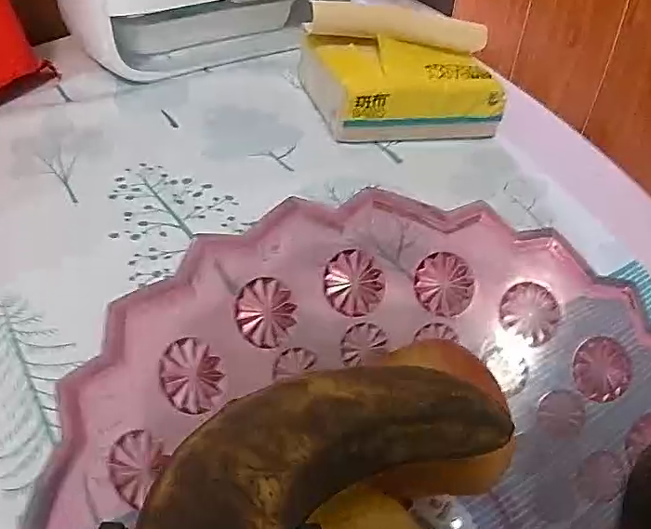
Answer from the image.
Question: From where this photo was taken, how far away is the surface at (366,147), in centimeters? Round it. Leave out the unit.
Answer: 41

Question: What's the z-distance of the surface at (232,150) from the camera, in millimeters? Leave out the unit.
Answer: 391

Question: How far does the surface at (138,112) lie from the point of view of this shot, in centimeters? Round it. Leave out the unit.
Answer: 42

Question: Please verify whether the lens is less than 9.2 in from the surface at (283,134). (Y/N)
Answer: N

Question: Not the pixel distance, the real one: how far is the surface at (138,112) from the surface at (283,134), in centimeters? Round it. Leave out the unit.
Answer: 11

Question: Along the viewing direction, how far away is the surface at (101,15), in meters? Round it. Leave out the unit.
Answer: 0.39

